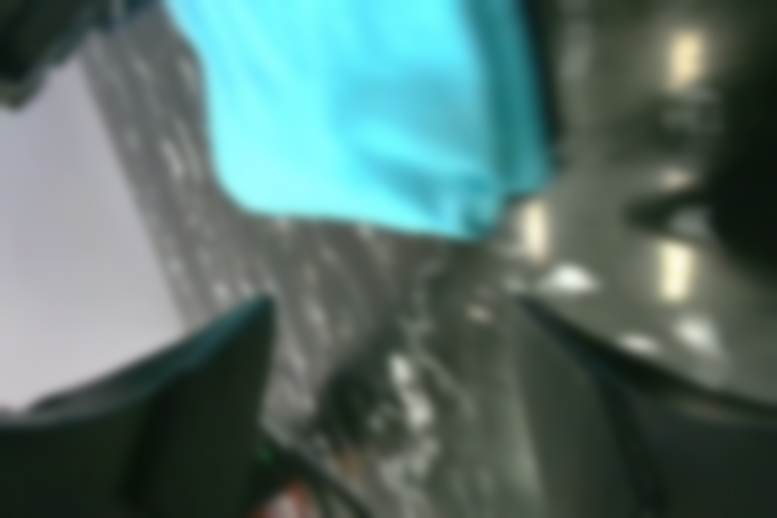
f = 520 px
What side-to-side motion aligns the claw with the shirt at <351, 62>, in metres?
0.013 metres to the left
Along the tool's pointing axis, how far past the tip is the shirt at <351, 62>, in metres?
approximately 0.076 metres
